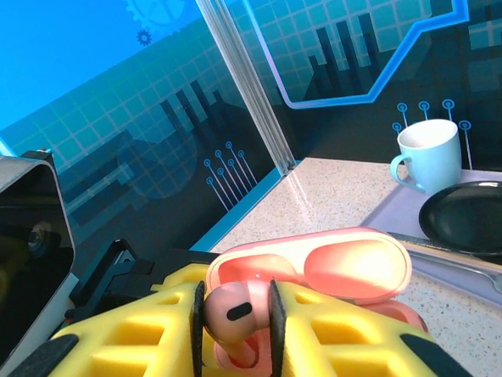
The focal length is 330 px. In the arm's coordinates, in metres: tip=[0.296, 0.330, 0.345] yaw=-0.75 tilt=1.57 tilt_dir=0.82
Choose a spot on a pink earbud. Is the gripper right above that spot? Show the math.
Pink earbud: pixel (232, 309)
Going straight down, the gripper lands at: (236, 300)
Error right in the image ≈ 0.001 m
Error up in the image ≈ -0.009 m
Image right, in the arm's axes = (cos(yaw), sin(yaw)) = (cos(-0.75), sin(-0.75)) = (0.732, -0.682)
Image up, in the arm's axes = (-sin(yaw), cos(yaw)) = (0.682, 0.732)
Move = error right × image right + error up × image up = 0.001 × (0.732, -0.682) + (-0.009) × (0.682, 0.732) = (-0.005, -0.007) m
New position = tip + move = (0.296, 0.330) + (-0.005, -0.007) = (0.291, 0.323) m
Distance to move = √((-0.005)² + (-0.007)²) = 0.009 m
Lined up (within 0.02 m)? 0.009 < 0.02, so yes
